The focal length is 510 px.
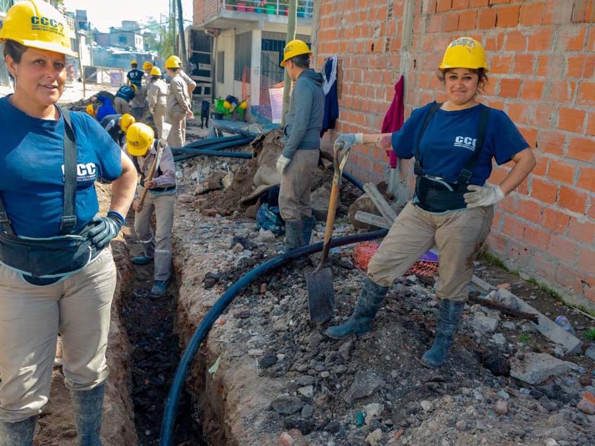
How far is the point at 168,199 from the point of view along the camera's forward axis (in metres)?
5.44

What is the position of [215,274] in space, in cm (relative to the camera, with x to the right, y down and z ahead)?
(-79, 49, 482)

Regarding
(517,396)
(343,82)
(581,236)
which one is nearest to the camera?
(517,396)

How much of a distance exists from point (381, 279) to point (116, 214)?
157 centimetres

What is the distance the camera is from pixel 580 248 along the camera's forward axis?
12.7ft

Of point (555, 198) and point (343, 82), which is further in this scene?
point (343, 82)

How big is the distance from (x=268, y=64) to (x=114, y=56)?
149ft

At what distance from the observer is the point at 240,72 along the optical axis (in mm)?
19856

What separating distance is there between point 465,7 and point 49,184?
14.4 feet

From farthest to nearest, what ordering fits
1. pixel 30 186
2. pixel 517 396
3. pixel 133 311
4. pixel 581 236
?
pixel 133 311 > pixel 581 236 > pixel 517 396 > pixel 30 186

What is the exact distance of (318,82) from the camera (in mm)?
4561

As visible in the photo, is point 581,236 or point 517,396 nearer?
point 517,396

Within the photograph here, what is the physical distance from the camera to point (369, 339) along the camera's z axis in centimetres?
323

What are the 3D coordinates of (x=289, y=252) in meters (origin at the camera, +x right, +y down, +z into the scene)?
(-0.07, 0.27, 4.51)

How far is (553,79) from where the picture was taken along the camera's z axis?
13.3ft

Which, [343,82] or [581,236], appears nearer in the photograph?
[581,236]

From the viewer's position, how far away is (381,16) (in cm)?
658

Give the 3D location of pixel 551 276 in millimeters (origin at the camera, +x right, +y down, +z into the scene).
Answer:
(2052, 433, 4147)

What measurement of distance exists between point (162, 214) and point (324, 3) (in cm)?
461

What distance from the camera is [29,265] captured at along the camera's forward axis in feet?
6.96

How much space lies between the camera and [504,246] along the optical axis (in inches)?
183

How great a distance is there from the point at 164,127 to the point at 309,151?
217cm

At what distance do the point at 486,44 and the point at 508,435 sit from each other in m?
3.59
